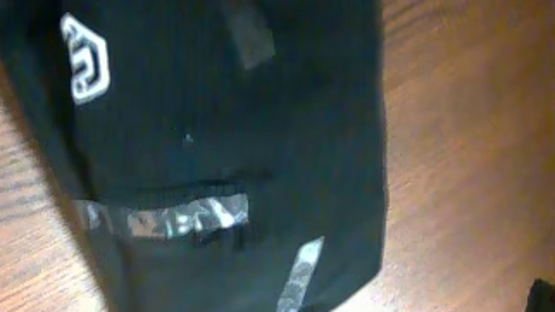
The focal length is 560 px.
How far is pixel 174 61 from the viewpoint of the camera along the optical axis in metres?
0.160

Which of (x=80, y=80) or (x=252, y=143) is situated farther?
(x=252, y=143)

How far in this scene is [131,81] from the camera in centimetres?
15.7

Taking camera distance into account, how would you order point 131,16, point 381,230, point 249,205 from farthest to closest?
point 381,230
point 249,205
point 131,16

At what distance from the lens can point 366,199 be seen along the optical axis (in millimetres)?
241

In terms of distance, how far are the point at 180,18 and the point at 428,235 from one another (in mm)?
238

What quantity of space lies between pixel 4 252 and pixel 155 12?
0.112 metres

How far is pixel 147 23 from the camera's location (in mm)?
153

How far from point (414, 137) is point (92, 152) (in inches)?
7.66

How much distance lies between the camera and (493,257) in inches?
15.60

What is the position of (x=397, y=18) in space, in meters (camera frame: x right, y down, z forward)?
(0.058, -0.068, 0.278)

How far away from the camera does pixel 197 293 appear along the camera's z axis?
206mm

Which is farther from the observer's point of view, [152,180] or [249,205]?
[249,205]

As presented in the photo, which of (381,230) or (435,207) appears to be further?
(435,207)

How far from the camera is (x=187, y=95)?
6.53 inches

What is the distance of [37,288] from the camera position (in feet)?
0.700

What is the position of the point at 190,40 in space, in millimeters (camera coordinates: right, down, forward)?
(-26, -34, 161)

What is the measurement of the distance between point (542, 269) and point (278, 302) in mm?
280

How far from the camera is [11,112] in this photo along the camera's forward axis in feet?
0.612

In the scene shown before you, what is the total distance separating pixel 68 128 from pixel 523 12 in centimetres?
26.7

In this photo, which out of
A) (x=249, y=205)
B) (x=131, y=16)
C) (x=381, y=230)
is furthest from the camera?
(x=381, y=230)

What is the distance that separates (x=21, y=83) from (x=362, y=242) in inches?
6.21

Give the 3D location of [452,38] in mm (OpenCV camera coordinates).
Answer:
(92, -63, 305)
